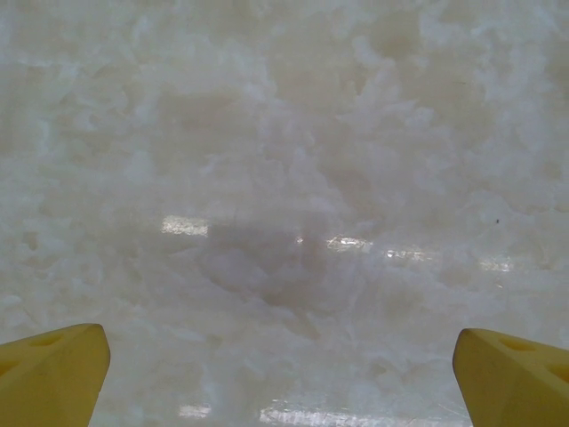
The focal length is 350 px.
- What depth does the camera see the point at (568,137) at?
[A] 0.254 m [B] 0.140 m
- [A] 0.254 m
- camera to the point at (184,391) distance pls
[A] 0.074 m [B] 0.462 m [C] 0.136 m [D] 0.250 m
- [D] 0.250 m
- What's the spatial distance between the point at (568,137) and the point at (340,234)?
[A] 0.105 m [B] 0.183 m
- [B] 0.183 m
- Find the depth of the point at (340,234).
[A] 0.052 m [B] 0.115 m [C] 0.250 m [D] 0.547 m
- [C] 0.250 m
